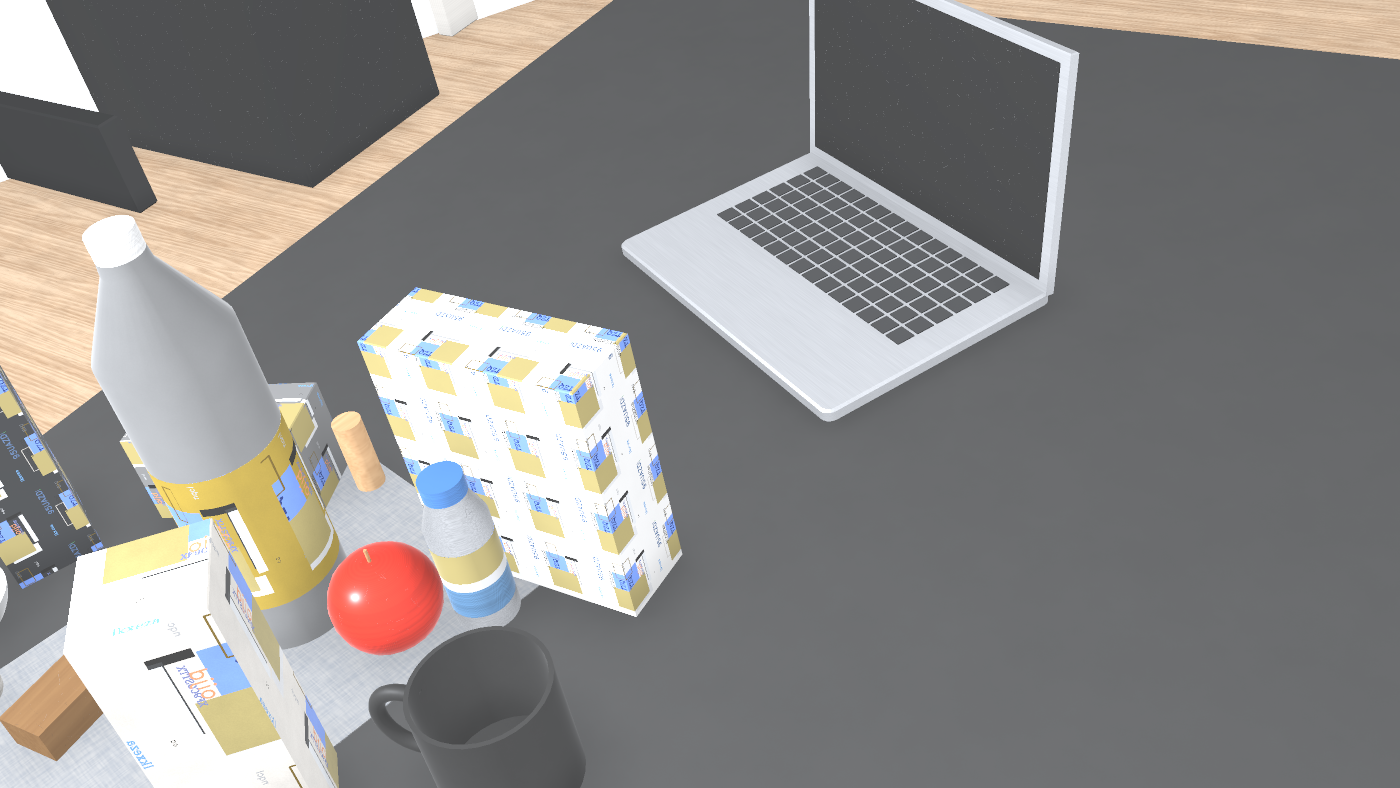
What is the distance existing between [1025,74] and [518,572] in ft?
1.68

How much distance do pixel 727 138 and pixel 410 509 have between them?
1.792 ft

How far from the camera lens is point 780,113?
142.9 centimetres

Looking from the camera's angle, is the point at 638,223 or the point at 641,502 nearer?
the point at 641,502

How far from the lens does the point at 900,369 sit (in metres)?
1.07

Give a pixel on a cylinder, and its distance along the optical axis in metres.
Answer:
[358, 451], 1.052 metres

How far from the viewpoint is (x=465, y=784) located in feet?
2.58

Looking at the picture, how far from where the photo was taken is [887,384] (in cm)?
106.0

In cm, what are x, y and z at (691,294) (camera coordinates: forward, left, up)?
(118.7, 0.7, 8.3)

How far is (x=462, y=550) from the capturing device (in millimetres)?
896

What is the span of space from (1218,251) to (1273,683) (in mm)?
434

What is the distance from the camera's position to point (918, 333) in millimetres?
1095

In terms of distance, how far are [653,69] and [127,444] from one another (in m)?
0.74

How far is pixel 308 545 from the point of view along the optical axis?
932mm

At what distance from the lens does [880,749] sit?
0.82m

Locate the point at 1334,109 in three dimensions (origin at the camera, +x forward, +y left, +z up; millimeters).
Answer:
(1265, -564, 253)

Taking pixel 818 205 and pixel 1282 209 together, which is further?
pixel 818 205

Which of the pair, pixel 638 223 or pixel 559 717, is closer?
pixel 559 717
